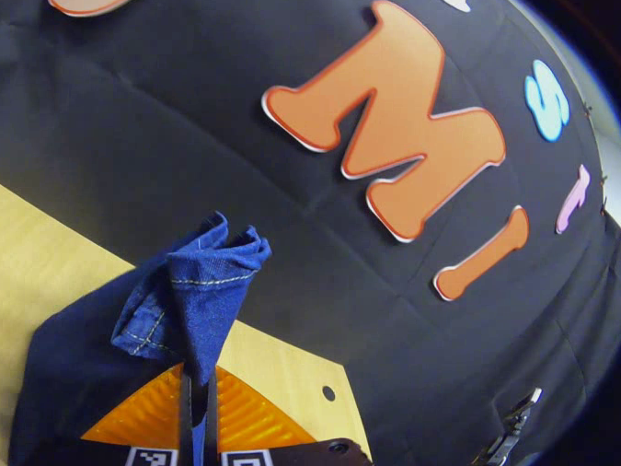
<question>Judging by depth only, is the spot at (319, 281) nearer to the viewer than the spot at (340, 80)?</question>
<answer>no</answer>
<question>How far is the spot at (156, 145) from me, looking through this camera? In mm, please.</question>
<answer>around 370 millimetres</answer>
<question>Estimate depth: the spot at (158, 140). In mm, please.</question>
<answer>around 366 millimetres</answer>
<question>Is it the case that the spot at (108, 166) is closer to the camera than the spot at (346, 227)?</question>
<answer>yes</answer>
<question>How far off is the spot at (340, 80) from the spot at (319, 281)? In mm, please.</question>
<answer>around 406 millimetres</answer>
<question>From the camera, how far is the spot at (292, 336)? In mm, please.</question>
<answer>around 694 millimetres</answer>
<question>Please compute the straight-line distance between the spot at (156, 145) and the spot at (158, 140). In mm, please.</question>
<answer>around 10 millimetres</answer>
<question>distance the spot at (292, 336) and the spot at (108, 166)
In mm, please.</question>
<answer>around 594 millimetres</answer>
